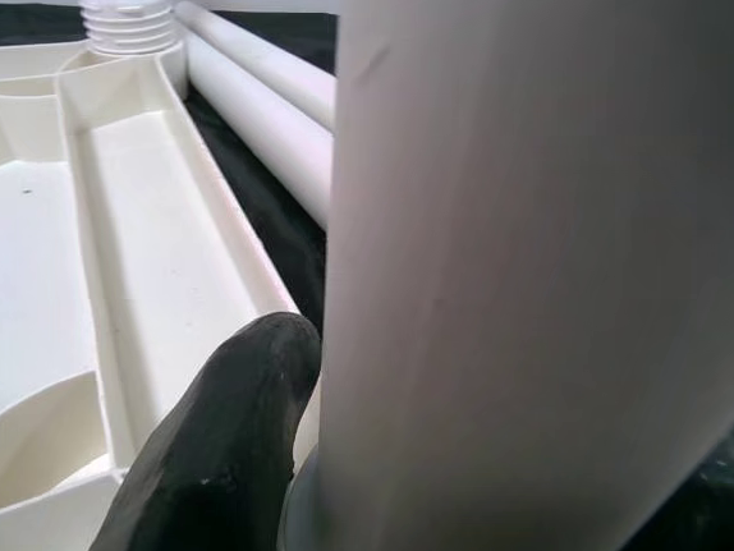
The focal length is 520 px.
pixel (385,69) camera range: 5.3 cm
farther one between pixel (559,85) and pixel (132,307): pixel (132,307)
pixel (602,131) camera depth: 4.7 cm
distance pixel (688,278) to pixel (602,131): 1.8 cm
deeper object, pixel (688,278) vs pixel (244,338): pixel (244,338)
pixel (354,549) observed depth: 6.7 cm
